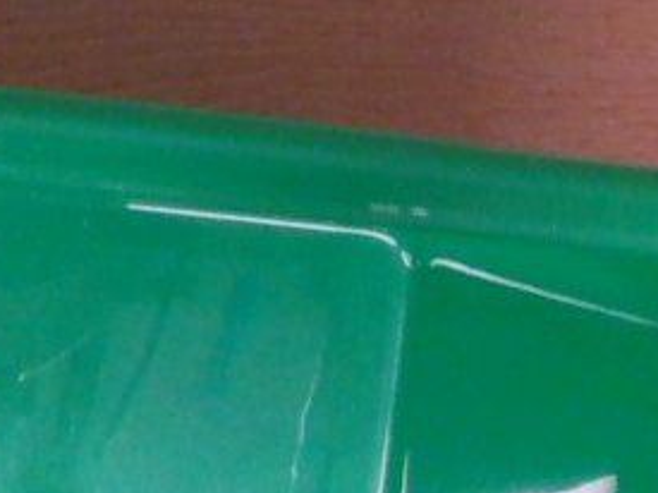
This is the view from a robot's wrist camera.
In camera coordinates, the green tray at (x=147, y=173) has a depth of 0.202 m.
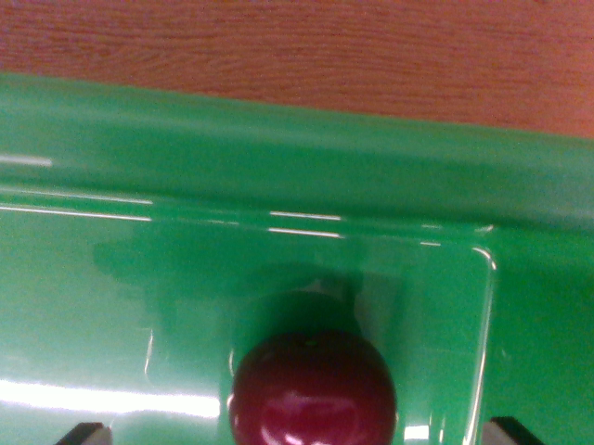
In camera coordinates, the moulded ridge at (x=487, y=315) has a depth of 0.212 m.
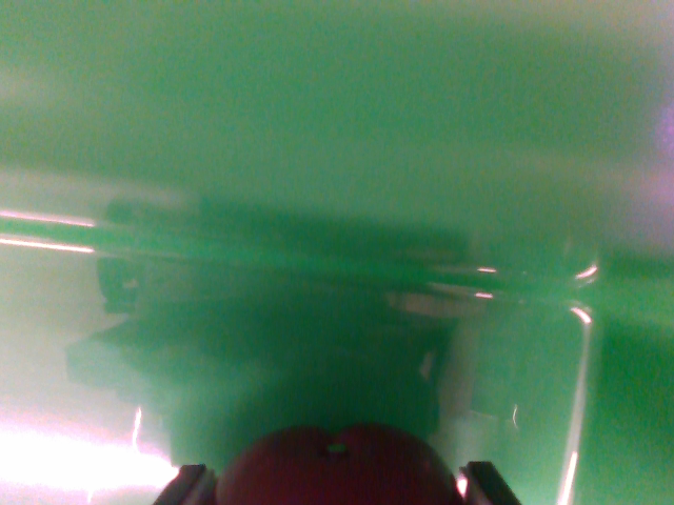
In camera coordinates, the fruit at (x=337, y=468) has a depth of 0.131 m.
